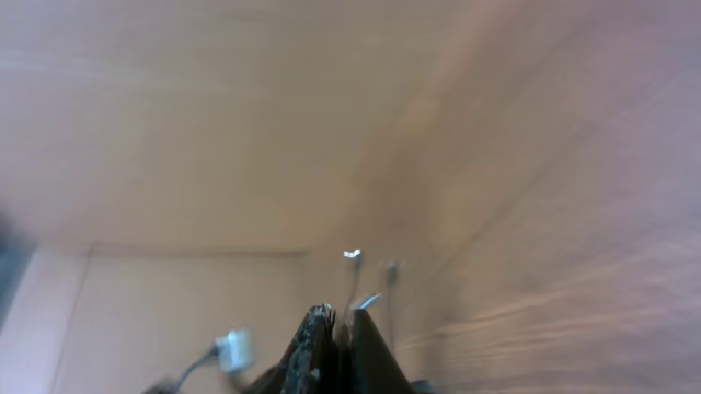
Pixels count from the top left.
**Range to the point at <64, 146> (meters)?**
0.646

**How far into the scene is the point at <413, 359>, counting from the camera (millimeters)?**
554

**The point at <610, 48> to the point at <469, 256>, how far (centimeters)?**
26.0

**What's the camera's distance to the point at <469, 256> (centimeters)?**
44.7

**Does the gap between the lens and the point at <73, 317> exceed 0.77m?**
Yes

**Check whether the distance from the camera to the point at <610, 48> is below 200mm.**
No

